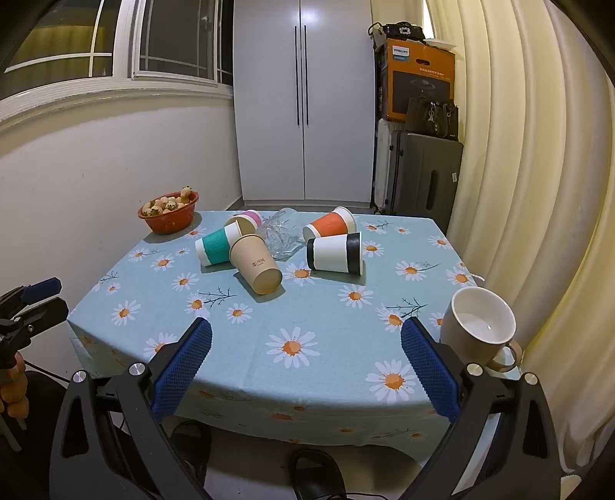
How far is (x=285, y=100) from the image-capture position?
1.370 m

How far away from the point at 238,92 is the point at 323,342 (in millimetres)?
1745

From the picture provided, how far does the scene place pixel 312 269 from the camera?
422 millimetres

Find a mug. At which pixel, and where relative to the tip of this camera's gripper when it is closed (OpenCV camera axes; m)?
(479, 327), offset (0.241, 0.063, 0.121)

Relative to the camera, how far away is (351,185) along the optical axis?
5.444 ft

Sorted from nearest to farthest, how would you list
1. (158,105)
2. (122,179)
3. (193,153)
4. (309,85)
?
(122,179) < (158,105) < (193,153) < (309,85)

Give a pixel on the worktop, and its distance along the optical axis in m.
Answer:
[268, 327], 0.312 m

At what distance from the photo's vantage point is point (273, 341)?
29.1 centimetres

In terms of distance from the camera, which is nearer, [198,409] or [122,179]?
[198,409]

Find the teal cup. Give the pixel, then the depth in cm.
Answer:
(216, 249), 40.7 cm

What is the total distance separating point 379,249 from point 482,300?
0.821 ft

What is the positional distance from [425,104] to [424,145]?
236 millimetres

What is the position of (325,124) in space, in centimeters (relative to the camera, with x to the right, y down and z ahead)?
(14.3, -89.9, 144.1)

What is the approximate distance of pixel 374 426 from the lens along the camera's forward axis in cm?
24.4

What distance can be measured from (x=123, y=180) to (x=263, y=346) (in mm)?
848

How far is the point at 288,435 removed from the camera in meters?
0.313

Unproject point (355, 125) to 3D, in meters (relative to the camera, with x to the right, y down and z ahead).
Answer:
(0.351, -0.892, 1.416)

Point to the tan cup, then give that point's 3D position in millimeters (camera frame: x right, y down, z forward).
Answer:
(256, 268), at (-71, 18, 344)

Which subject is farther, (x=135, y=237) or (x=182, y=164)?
(x=182, y=164)

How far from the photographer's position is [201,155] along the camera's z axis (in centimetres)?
120.6

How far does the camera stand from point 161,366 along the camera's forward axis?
68mm
